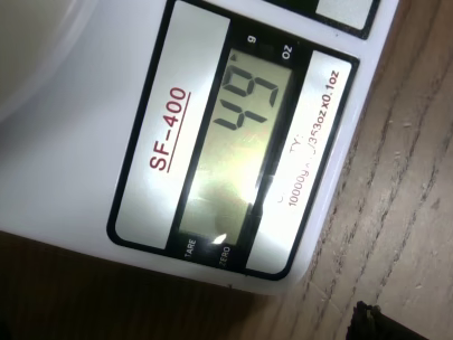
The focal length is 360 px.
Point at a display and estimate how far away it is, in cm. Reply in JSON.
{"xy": [254, 83], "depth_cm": 10.0}
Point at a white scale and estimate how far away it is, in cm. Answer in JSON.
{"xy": [160, 168], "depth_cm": 9.9}
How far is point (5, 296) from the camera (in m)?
0.125
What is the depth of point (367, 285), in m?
0.128
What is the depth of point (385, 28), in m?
0.102
